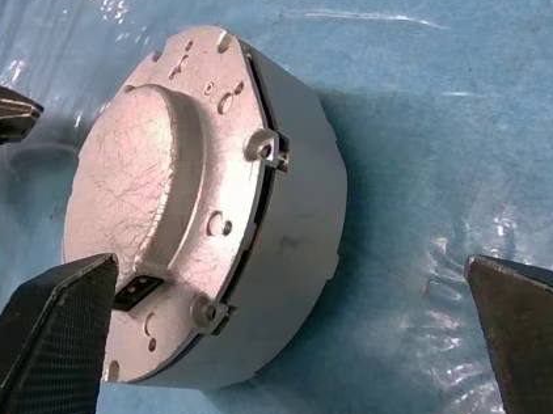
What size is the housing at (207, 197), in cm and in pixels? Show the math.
Actual size ≈ 8.6 cm
Edges: (183, 388), (228, 32)
Size in pixels = √((228 - 183)² + (388 - 32)²) = 359 px
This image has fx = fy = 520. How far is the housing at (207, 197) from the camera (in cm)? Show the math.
Depth = focal length × actual size / size in pixels = 520 × 8.6 / 359 = 12.5 cm
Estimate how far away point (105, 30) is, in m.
0.309
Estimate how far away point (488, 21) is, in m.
0.122
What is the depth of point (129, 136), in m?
0.133
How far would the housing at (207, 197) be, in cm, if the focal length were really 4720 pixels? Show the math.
Depth = focal length × actual size / size in pixels = 4720 × 8.6 / 359 = 113.1 cm
